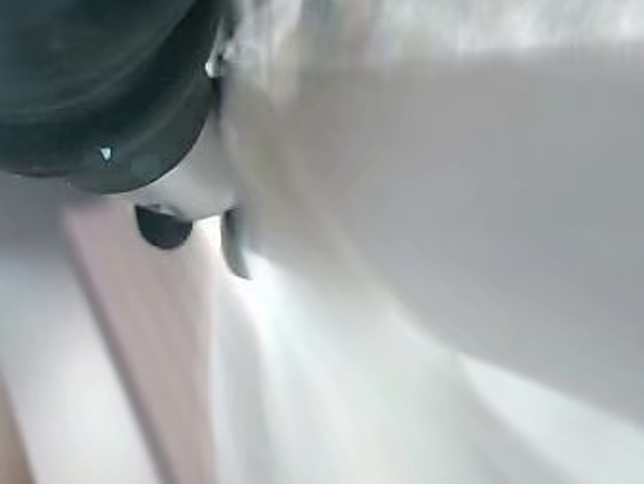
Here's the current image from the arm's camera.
(1) Find the distance between the point at x=138, y=4 and the point at x=265, y=46. Measure in cm. Format: JSON
Solution: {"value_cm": 6.4}
(2) Estimate the camera's range to the point at x=324, y=52. Measure in cm. Format: JSON
Solution: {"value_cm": 13.1}
(3) Could you estimate how far the point at x=132, y=10 is from the camera? Measure in cm. Format: JSON
Solution: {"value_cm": 5.9}
(4) In this photo, does the point at x=138, y=4 lie less than 3 centimeters from the point the shot was taken from? Format: JSON
Solution: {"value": false}
(5) Check if the point at x=498, y=46 is closer to camera than the point at x=265, y=46. Format: JSON
Solution: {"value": false}
(6) I'd like the distance from the camera to the point at x=324, y=197. Measure in cm. Format: JSON
Solution: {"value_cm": 16.1}
(7) How far does the point at x=631, y=465 lie from the point of view of this shot? Measure in cm. Format: JSON
Solution: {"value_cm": 19.9}
